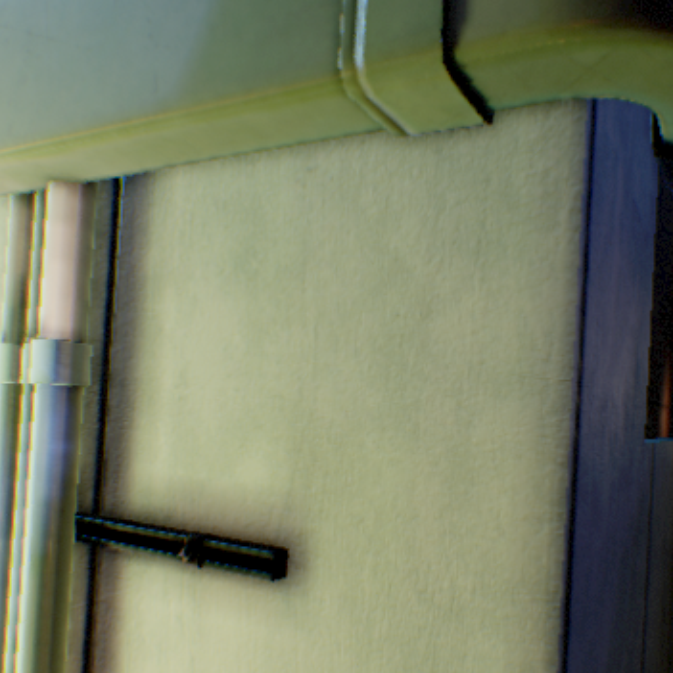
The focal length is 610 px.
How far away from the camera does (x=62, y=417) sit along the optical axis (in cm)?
115

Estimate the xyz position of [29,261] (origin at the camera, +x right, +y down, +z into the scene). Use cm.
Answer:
(-58, -13, 135)

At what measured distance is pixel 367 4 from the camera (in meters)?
0.72

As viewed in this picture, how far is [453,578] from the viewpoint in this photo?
80 centimetres

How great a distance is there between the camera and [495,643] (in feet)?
2.45

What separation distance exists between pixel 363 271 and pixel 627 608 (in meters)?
0.94

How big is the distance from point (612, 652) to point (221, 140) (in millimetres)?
1107

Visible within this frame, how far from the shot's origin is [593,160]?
2.71ft

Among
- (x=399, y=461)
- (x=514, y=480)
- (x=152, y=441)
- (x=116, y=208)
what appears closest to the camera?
(x=514, y=480)

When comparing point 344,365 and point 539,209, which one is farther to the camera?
point 344,365

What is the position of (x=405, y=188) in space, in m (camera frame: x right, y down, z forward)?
(0.11, -0.21, 0.93)

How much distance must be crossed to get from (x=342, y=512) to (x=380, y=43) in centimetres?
62

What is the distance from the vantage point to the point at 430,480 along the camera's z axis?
84 centimetres

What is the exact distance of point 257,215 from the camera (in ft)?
3.57

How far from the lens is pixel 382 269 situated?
933 mm

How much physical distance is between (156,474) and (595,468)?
2.50 ft

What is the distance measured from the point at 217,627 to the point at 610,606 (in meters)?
0.70

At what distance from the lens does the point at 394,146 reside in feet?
3.12

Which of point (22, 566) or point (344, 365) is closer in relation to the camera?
point (344, 365)

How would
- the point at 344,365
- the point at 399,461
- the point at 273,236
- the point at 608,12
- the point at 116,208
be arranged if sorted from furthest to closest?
the point at 116,208 → the point at 273,236 → the point at 344,365 → the point at 399,461 → the point at 608,12

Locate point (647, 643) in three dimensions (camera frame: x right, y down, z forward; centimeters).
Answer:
(87, 86, 151)

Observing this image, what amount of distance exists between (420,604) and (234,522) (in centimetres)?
36
